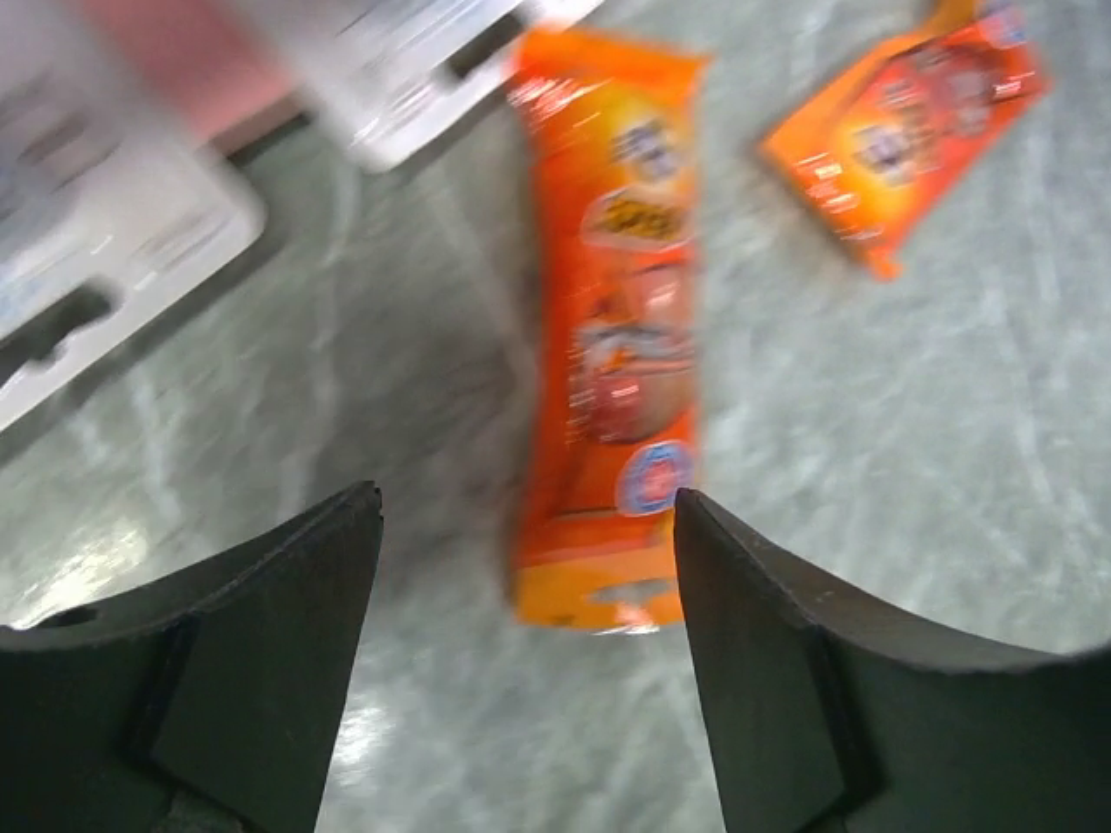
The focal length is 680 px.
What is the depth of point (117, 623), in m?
0.073
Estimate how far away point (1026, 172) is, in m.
0.331
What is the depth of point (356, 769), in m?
0.188
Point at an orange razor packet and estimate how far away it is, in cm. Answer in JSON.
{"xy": [603, 103], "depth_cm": 19.5}
